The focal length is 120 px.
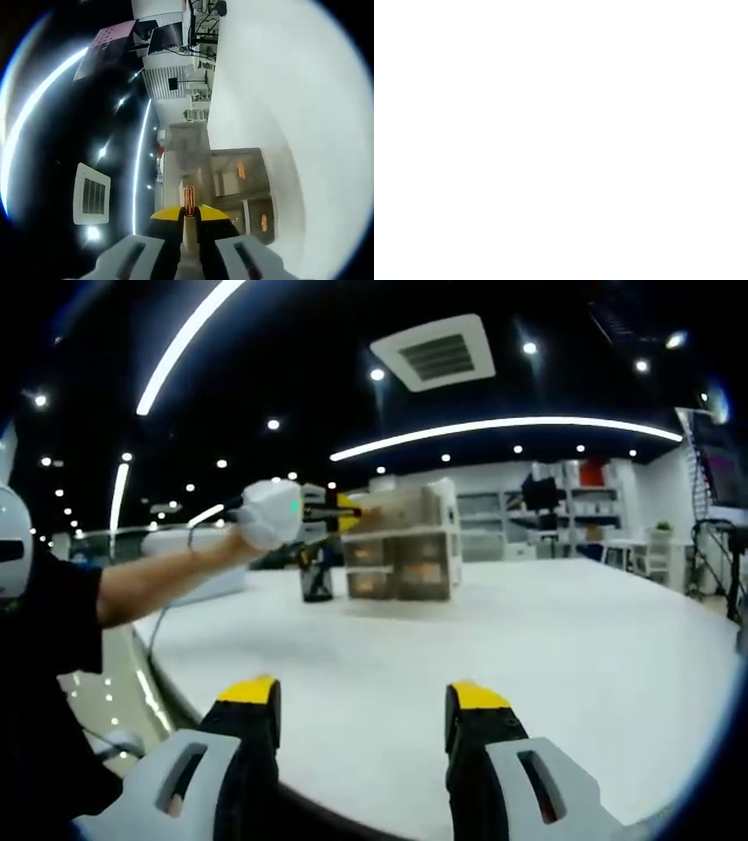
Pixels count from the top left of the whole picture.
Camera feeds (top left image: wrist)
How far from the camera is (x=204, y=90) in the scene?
165.42 inches

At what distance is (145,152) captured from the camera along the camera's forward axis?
190.01 inches

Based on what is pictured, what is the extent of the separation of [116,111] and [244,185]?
11.540 feet

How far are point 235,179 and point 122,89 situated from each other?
390.7 centimetres

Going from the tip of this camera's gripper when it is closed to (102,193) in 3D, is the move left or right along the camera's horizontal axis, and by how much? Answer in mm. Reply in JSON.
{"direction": "left", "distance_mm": 1540}

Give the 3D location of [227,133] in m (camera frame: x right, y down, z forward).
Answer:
(0.166, -0.063, 0.525)

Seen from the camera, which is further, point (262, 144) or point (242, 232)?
point (262, 144)

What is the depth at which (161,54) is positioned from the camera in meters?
3.523

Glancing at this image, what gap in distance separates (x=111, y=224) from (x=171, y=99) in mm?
5054

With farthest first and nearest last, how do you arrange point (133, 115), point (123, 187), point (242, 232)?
point (133, 115)
point (123, 187)
point (242, 232)

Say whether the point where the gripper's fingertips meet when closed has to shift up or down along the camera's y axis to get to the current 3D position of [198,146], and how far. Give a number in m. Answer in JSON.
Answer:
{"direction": "up", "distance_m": 0.052}

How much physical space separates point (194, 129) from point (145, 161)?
191.91 inches

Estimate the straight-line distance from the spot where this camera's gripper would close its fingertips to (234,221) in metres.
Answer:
0.131

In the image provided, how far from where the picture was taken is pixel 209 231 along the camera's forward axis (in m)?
0.068

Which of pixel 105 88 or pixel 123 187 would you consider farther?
pixel 123 187

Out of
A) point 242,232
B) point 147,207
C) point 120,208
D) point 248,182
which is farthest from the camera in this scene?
point 147,207

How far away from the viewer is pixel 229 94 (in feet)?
1.415

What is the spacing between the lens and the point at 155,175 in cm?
538.5

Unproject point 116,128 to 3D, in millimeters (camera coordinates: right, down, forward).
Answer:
(-1959, -518, 2843)

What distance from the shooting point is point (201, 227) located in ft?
0.244

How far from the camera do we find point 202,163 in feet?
0.498

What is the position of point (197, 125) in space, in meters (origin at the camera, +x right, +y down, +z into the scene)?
(0.012, -0.032, 0.177)

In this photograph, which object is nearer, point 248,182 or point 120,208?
point 248,182

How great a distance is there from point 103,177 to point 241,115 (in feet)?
7.599

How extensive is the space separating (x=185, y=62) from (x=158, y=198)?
565.6cm

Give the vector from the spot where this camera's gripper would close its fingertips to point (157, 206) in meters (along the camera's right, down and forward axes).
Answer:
(-1.376, 2.455, 4.646)

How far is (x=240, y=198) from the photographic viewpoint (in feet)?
0.672
